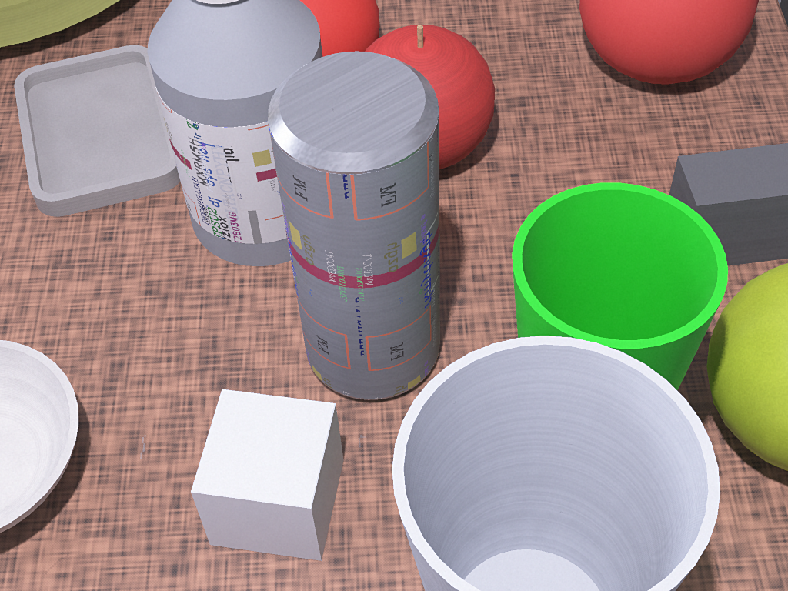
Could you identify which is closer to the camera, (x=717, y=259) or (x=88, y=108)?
(x=717, y=259)

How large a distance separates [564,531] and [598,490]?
0.103ft

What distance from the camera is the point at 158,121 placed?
0.543 metres

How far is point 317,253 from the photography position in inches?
15.02

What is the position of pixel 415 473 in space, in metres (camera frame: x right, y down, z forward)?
(0.006, 0.049, 0.324)

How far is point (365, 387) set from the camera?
43.8cm

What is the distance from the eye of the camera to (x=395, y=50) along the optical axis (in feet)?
1.594

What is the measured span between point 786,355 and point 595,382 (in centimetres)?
8.3

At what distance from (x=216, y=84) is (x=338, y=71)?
0.067 meters

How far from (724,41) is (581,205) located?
6.98 inches

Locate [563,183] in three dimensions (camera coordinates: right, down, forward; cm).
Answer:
(7.5, -4.9, 51.5)

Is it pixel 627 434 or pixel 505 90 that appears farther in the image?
pixel 505 90

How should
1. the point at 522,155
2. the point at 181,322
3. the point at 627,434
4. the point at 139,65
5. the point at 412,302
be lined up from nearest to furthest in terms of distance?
the point at 627,434 < the point at 412,302 < the point at 181,322 < the point at 522,155 < the point at 139,65

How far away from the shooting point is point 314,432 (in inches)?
15.56

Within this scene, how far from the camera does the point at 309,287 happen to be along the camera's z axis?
0.402 metres

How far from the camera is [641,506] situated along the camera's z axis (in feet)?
1.153

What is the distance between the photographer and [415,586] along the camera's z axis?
40.4 centimetres
